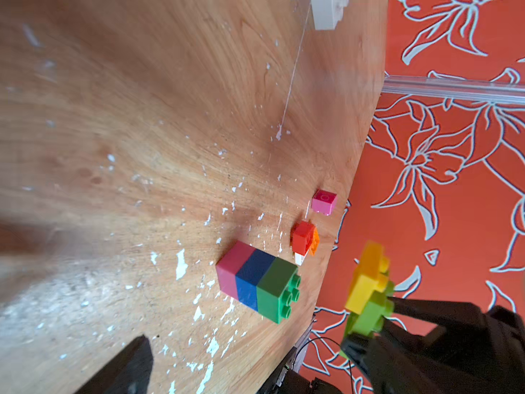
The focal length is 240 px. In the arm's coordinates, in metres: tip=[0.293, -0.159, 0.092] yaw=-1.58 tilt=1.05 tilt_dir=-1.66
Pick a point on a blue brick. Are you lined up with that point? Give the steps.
Blue brick: at (259, 261)
Where the gripper would land, going straight down: (133, 274)
Error right in the picture ≈ 0.080 m
Error up in the picture ≈ -0.039 m (measured in the arm's xy plane; from this camera angle, the point appears above the landing spot)
Picture right, in the arm's axes = (cos(yaw), sin(yaw)) = (cos(-1.58), sin(-1.58)) = (-0.009, -1.000)
Picture up, in the arm's axes = (-sin(yaw), cos(yaw)) = (1.000, -0.009)
Move = error right * picture right + error up * picture up = 0.080 * (-0.009, -1.000) + (-0.039) * (1.000, -0.009) = (-0.040, -0.080) m
Target = tip + move = (0.293, -0.159) + (-0.040, -0.080) = (0.253, -0.239) m
Length of the move = sqrt((-0.040)^2 + (-0.080)^2) = 0.089 m
Lined up (within 0.02 m)? 0.089 >= 0.02, so no
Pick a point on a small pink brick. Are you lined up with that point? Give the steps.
Small pink brick: at (325, 198)
Where the gripper would land, going straight down: (133, 274)
Error right in the picture ≈ 0.297 m
Error up in the picture ≈ -0.088 m (measured in the arm's xy plane; from this camera angle, the point appears above the landing spot)
Picture right, in the arm's axes = (cos(yaw), sin(yaw)) = (cos(-1.58), sin(-1.58)) = (-0.009, -1.000)
Picture up, in the arm's axes = (-sin(yaw), cos(yaw)) = (1.000, -0.009)
Move = error right * picture right + error up * picture up = 0.297 * (-0.009, -1.000) + (-0.088) * (1.000, -0.009) = (-0.091, -0.296) m
Target = tip + move = (0.293, -0.159) + (-0.091, -0.296) = (0.202, -0.455) m
Length of the move = sqrt((-0.091)^2 + (-0.296)^2) = 0.310 m
Lined up (within 0.02 m)? 0.310 >= 0.02, so no
